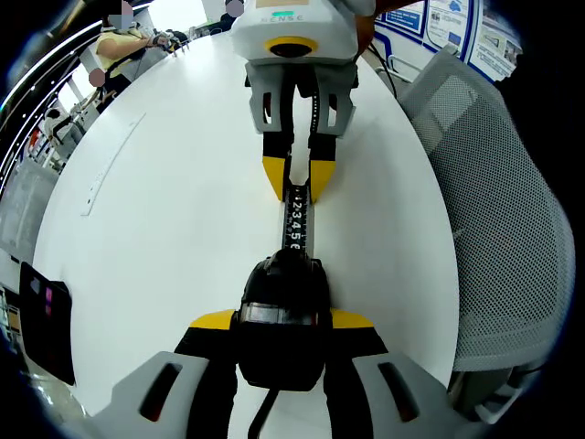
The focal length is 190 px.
From the camera's viewpoint, is the surface at (175,142) closer in than the dark blade seen at (294,220)? Format: JSON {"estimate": false}
How far away does the black case seen at (279,288) sit from the point where this was shot? Give it in mm. No need to be exact. Format: JSON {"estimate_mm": 79}
is the surface at (298,244) further away than 300 mm from cam
Format: JSON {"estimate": false}
Range to the surface at (292,152)? Give it in mm. No need to be exact. Format: JSON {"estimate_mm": 229}
What's the camera-distance offset of the surface at (229,63) beyond the surface at (285,186)? Give it in mm. No need to be exact. Format: JSON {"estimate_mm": 212}
the depth at the surface at (279,98)? Give it in mm. No need to be exact. Format: JSON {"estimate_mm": 134}
